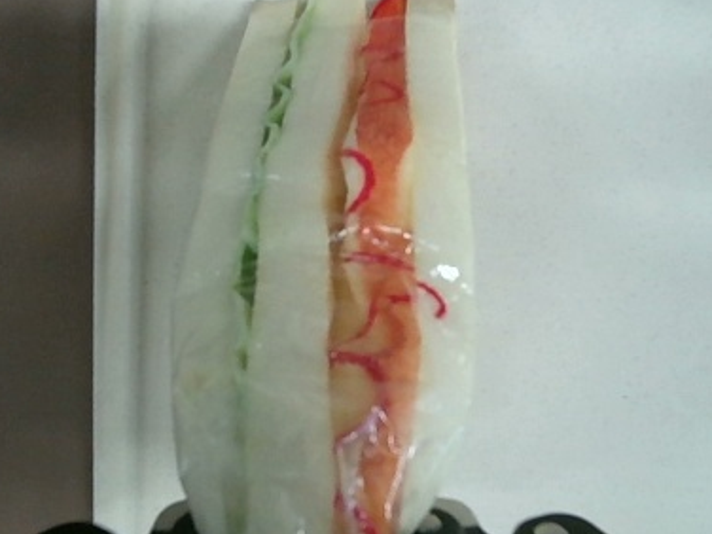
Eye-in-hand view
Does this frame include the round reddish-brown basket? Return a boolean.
False
Quick one: depth of the sandwich at (334,313)? (in m) Use a full sentence.
The estimated depth of the sandwich at (334,313) from the camera is 0.114 meters.
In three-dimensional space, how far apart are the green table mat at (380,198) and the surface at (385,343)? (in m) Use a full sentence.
The camera can't see the green table mat from here.
